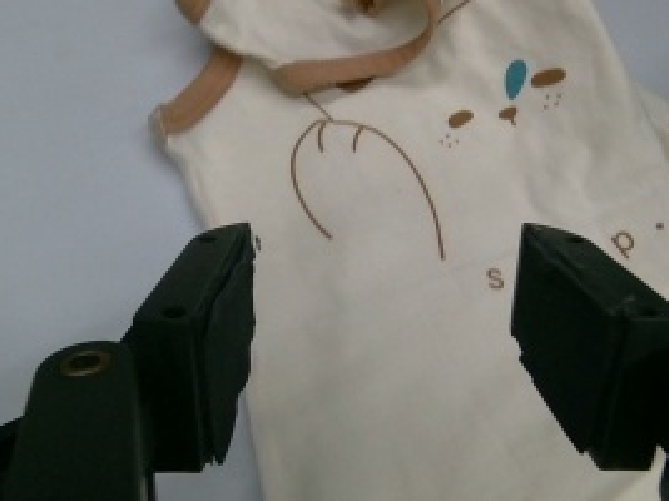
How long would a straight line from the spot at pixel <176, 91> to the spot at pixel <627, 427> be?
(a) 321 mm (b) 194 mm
(b)

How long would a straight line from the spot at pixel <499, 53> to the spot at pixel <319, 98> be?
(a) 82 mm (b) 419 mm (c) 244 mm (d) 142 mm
(a)

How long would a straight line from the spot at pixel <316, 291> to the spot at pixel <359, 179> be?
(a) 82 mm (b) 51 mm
(b)

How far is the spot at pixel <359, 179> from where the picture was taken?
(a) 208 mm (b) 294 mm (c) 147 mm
(a)

